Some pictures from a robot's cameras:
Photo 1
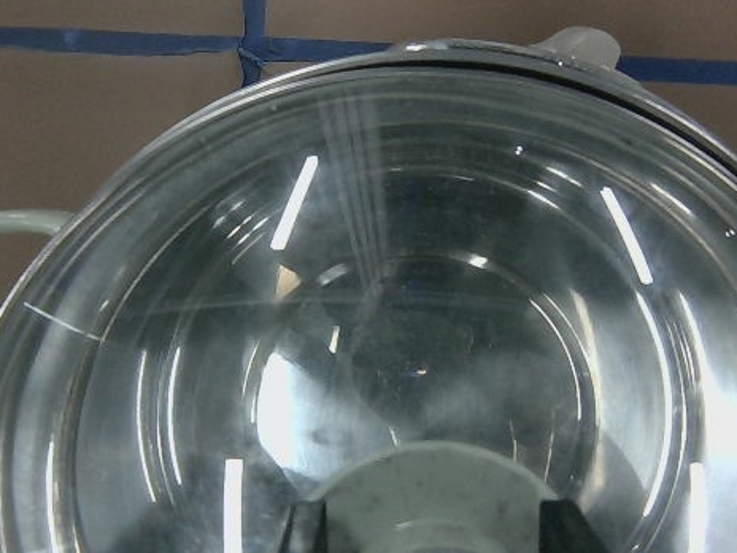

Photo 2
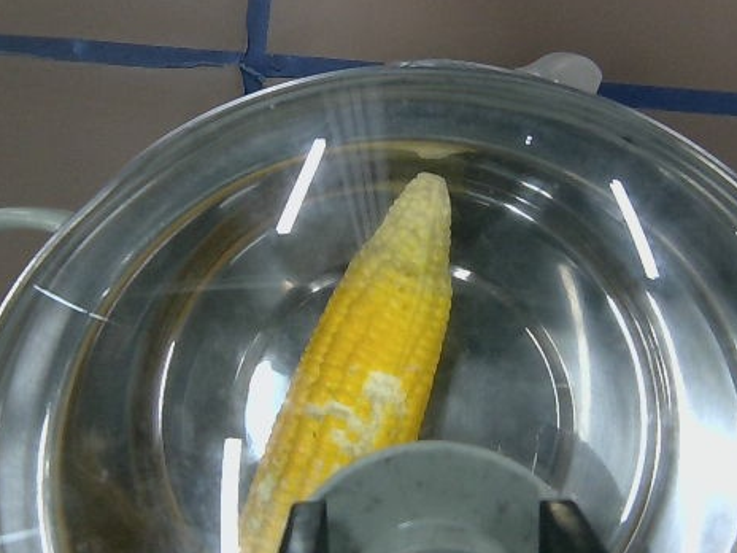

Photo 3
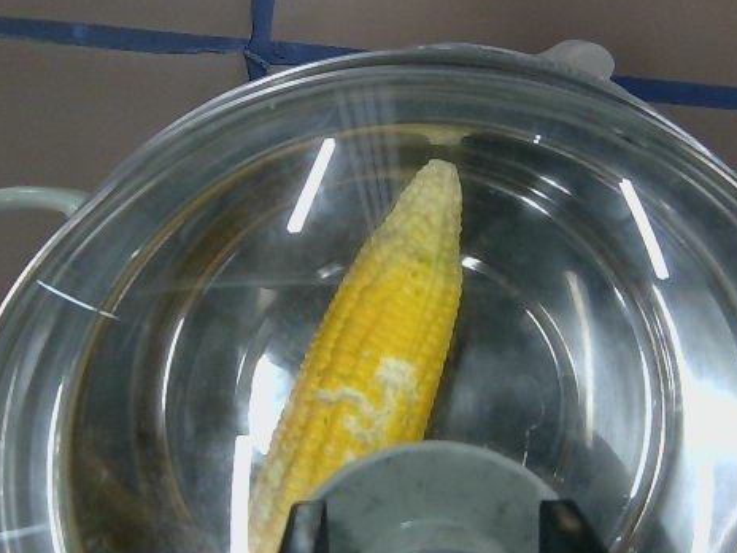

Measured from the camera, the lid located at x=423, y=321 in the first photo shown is 23.8 centimeters away.
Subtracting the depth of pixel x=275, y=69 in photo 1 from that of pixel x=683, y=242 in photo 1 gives -11.4 centimeters.
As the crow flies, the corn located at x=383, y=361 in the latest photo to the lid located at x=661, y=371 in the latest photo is 10.8 centimeters.
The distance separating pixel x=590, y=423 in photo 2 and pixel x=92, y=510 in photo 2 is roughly 18.3 centimeters.
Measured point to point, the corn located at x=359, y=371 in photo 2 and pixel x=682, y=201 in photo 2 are 10.9 centimeters apart.
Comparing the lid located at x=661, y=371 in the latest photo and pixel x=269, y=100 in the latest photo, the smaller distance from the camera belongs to pixel x=269, y=100 in the latest photo.
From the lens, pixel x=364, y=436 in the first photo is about 24.1 centimeters away.
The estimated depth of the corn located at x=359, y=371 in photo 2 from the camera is 23.8 centimeters.
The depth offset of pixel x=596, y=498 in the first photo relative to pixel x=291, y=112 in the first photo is 6.1 centimeters.
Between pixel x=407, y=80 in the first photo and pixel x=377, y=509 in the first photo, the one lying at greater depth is pixel x=407, y=80 in the first photo.
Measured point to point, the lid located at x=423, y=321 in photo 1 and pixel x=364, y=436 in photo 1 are 4.2 centimeters apart.
